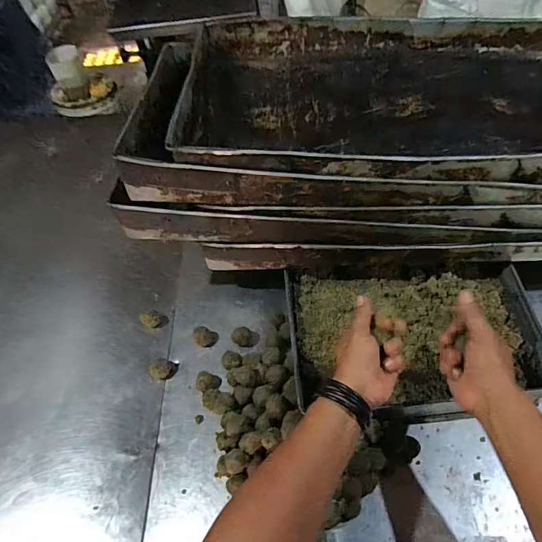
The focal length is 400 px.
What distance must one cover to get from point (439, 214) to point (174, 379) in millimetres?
471

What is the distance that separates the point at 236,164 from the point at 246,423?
1.110ft

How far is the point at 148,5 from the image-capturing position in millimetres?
2210

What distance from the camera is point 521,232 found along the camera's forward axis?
56.0 cm

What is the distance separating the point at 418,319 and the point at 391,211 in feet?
0.565

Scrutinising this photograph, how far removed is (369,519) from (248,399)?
0.749 ft

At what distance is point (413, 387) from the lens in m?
0.560

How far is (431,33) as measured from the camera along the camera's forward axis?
71.9 centimetres

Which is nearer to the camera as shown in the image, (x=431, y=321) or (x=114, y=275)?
(x=431, y=321)

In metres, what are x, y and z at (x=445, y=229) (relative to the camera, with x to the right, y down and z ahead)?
(0.258, -0.060, 0.571)

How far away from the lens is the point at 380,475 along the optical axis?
1.606 ft

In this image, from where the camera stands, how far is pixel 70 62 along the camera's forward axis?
6.901 ft

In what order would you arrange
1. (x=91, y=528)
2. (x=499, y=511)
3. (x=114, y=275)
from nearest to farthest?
(x=499, y=511) → (x=91, y=528) → (x=114, y=275)

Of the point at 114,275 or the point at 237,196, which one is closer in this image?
the point at 237,196

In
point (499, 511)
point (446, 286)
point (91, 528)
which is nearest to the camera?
point (499, 511)

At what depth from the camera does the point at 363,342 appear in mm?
412

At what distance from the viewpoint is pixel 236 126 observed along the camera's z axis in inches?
25.37

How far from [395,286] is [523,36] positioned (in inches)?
20.06

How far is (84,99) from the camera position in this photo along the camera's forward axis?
2.159 m

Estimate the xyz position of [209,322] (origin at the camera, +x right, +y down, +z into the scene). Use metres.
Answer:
(-0.101, 0.092, 0.696)

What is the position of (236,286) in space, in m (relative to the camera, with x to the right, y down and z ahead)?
(-0.058, 0.034, 0.753)

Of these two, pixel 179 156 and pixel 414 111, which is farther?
pixel 414 111

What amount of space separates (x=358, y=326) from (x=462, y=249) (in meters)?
0.279
